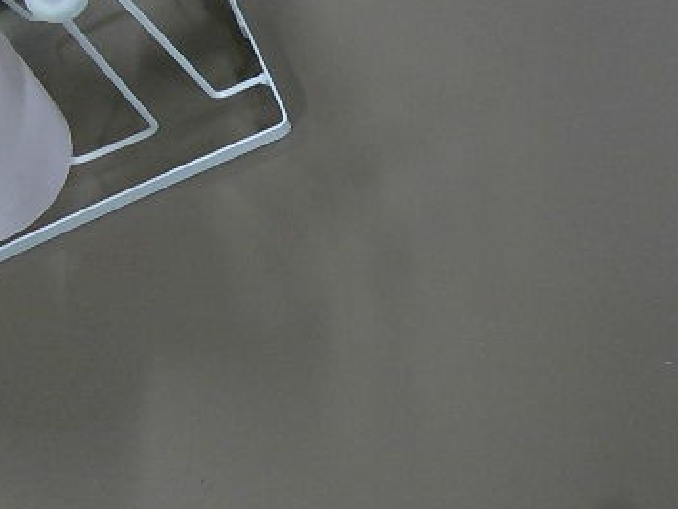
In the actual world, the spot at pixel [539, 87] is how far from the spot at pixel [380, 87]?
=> 0.08 metres
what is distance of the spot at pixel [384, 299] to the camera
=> 0.41 metres
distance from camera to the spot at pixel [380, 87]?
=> 0.43 metres
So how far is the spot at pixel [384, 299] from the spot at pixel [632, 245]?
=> 0.12 metres
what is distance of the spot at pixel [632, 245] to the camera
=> 0.41 metres
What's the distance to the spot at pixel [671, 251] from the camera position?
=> 0.41 metres
